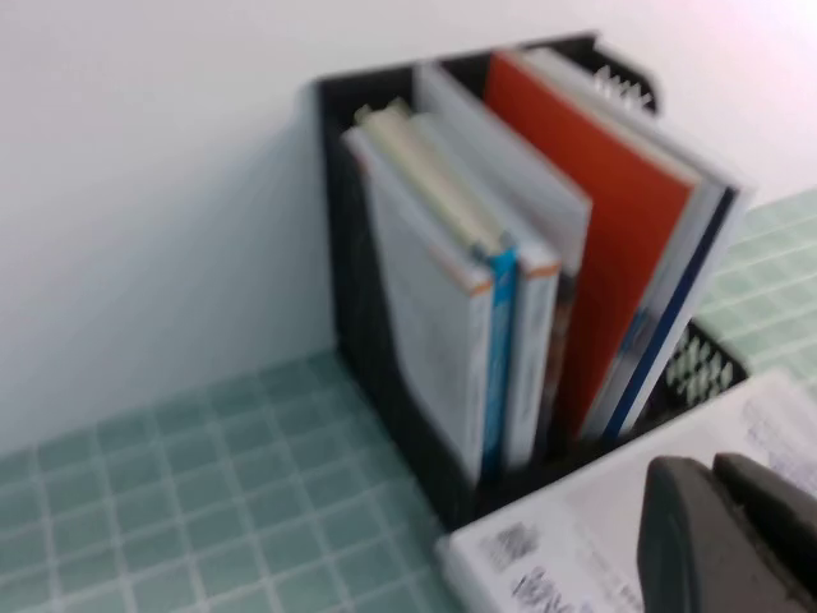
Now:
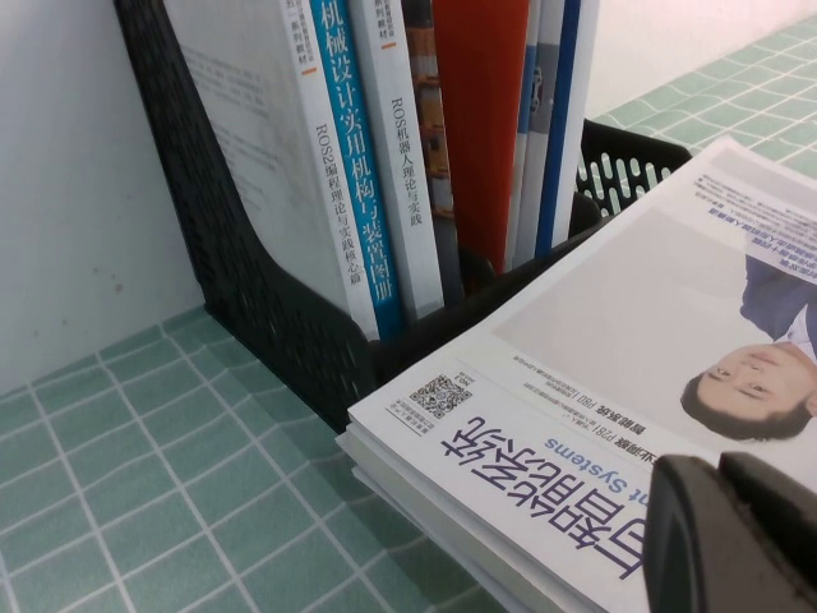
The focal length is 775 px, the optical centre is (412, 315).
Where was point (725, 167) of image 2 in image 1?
[771, 396]
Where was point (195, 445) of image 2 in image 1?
[324, 481]
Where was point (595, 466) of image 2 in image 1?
out of view
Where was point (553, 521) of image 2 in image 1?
out of view
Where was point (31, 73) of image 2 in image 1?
[259, 192]
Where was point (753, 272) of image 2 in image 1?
hidden
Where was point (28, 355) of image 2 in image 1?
[207, 366]
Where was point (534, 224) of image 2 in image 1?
[611, 406]
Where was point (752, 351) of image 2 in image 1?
hidden
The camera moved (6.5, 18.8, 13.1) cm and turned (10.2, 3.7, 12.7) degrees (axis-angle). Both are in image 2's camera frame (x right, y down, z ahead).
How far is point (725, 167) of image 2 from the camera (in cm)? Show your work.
Match in image 1: (771, 396)
Lens distortion: small
With the camera's turn undone = (771, 396) rotated by (-10.2, -3.7, -12.7) degrees = (744, 457)
Shift in y = 457 − 167 = 290 px
Pixels from centre = 457 − 315 = 142 px
Depth = (focal length × move down − pixels from centre × move ahead) ÷ shift = (775 × 18.8 − 142 × 13.1) ÷ 290 = (14570 − 1860.2) ÷ 290 = 12709.8 ÷ 290 = 43.8 cm
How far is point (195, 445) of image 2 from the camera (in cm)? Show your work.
Match in image 1: (324, 481)
Lens distortion: small
With the camera's turn undone = (324, 481) rotated by (-10.2, -3.7, -12.7) degrees = (324, 656)
Shift in y = 656 − 445 = 211 px
Pixels from centre = 656 − 315 = 341 px
Depth = (focal length × move down − pixels from centre × move ahead) ÷ shift = (775 × 18.8 − 341 × 13.1) ÷ 211 = (14570 − 4467.1) ÷ 211 = 10102.9 ÷ 211 = 47.9 cm
